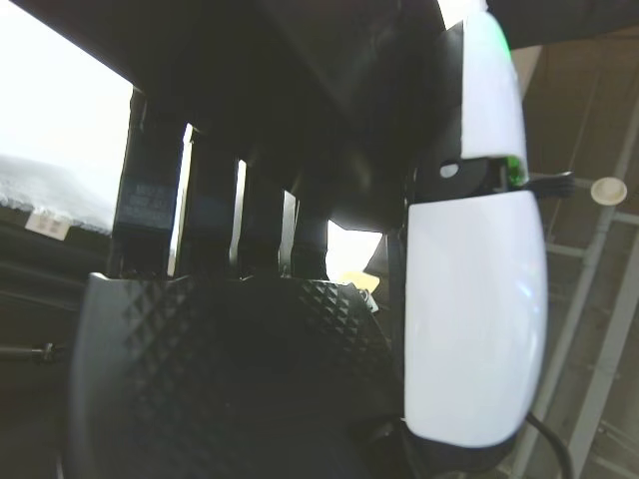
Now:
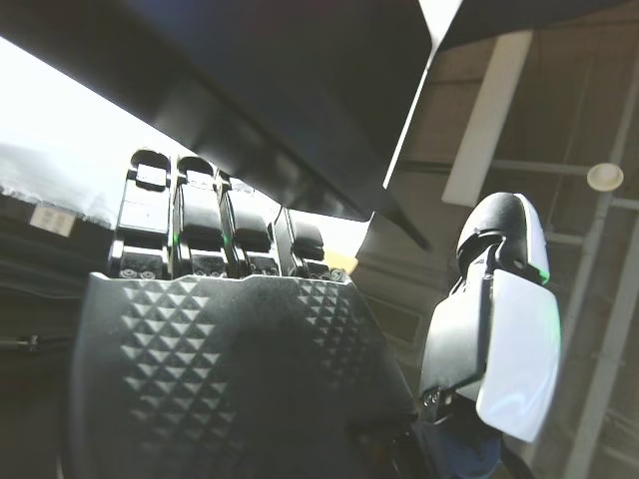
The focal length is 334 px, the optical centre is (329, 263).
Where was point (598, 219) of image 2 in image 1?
[600, 232]
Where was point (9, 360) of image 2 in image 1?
[24, 370]
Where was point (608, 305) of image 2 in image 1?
[606, 318]
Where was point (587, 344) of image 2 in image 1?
[584, 356]
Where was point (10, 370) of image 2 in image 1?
[25, 380]
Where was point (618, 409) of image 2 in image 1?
[611, 421]
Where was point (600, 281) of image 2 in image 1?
[599, 294]
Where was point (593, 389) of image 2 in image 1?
[588, 401]
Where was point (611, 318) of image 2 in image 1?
[608, 331]
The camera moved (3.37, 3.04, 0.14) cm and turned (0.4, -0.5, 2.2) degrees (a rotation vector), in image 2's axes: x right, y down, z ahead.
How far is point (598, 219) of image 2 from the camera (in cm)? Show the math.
Same point in image 1: (600, 232)
Lens distortion: too large to triangulate
Depth ≈ 203.4 cm
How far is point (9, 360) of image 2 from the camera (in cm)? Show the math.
Same point in image 1: (24, 370)
Lens distortion: too large to triangulate
Depth ≈ 43.8 cm
